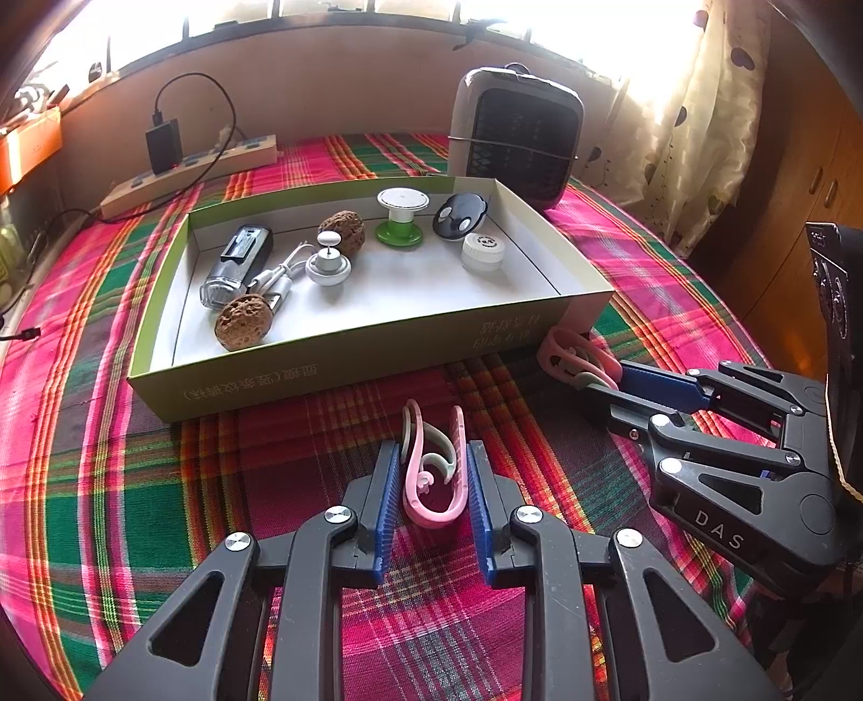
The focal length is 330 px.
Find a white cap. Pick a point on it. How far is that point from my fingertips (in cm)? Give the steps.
Where the fingertips would meet: pixel (430, 453), depth ~ 13.1 cm
White cap: pixel (484, 252), depth ~ 19.2 cm
Ahead = object depth - fingertip depth = 19.2 - 13.1 = 6.1 cm
Right of the fingertips ~ 3.2 cm
Down from the fingertips ~ -10.4 cm
Straight-line distance = sqrt(ahead**2 + right**2 + down**2) = sqrt(6.1**2 + 3.2**2 + (-10.4)**2) = 12.5 cm
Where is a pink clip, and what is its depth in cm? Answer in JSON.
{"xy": [559, 356], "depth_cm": 15.6}
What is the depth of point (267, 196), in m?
0.183
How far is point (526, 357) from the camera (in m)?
0.170
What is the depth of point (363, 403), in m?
0.140
